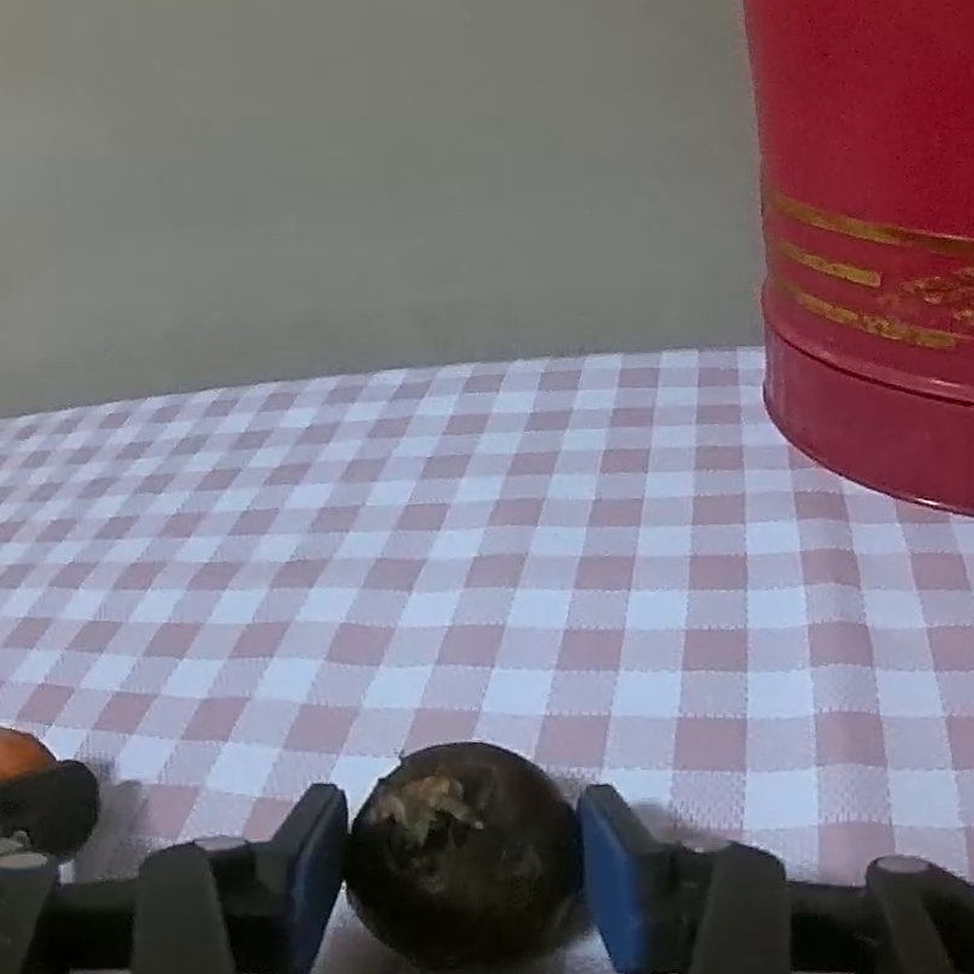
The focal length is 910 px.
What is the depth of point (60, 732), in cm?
22.5
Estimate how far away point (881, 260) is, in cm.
20.8
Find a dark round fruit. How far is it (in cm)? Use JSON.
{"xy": [461, 868], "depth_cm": 12.6}
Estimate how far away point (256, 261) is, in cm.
39.9
